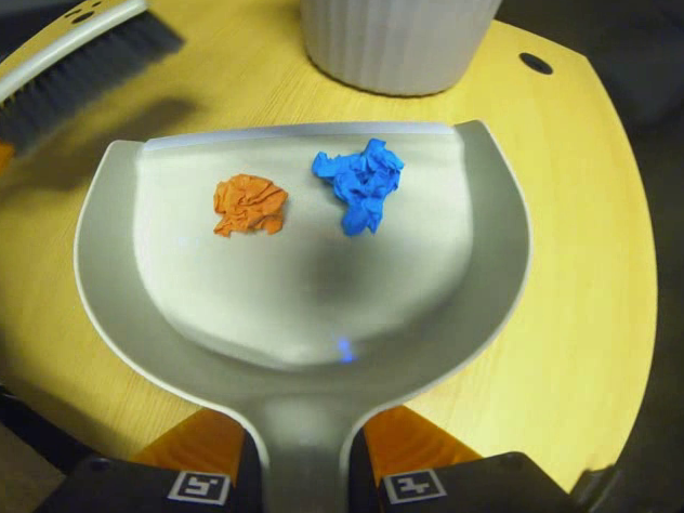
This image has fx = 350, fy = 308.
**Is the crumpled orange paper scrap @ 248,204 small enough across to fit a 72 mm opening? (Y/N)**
Y

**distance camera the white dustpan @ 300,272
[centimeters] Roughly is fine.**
17 cm

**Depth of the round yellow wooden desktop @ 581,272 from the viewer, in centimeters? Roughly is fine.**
18 cm

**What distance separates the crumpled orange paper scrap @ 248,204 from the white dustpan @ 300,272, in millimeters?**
49 mm

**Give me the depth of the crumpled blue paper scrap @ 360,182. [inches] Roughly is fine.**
7 in

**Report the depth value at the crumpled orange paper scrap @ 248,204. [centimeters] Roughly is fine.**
18 cm

